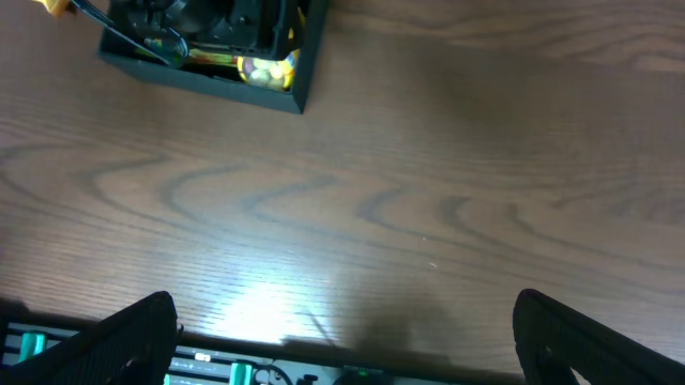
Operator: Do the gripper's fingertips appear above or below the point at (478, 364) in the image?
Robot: Above.
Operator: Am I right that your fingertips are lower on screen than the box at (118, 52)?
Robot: Yes.
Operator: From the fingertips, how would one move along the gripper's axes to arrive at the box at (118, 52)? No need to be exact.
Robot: Left 235 millimeters, then up 53 millimeters, then forward 315 millimeters.
